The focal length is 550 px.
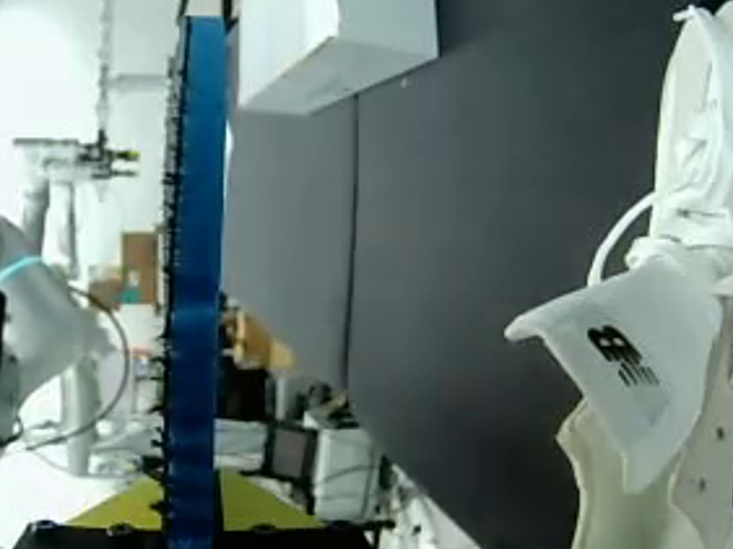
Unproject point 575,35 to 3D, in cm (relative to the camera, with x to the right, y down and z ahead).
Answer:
(14.7, -15.0, 32.1)

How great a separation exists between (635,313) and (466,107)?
329 millimetres

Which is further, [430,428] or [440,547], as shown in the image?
[440,547]

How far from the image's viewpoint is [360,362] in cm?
63.8

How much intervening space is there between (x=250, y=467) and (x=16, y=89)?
3908 millimetres

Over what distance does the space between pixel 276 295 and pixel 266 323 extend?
0.096 m

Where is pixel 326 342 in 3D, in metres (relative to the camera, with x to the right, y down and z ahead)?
(-0.053, 0.090, 0.739)

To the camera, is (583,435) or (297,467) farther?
(297,467)

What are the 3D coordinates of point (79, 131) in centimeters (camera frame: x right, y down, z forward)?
(-241.0, -126.6, 416.0)

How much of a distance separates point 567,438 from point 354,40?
36.2cm

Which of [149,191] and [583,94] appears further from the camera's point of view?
[149,191]

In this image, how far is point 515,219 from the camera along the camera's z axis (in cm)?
39.5

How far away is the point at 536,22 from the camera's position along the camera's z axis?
13.90 inches

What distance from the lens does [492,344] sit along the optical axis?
1.368 ft

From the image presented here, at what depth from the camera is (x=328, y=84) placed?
0.599 meters

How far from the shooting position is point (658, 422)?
129 mm

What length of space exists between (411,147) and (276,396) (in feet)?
7.105

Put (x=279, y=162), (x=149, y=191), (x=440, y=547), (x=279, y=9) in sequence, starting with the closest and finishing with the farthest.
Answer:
(x=279, y=9) → (x=279, y=162) → (x=440, y=547) → (x=149, y=191)

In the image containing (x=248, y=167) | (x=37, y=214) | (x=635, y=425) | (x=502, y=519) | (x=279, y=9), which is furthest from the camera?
(x=37, y=214)

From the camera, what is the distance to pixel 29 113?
13.008 ft

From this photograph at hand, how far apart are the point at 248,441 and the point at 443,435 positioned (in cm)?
186.6

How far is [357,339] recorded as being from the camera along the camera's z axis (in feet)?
2.131

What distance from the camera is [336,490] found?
6.462ft
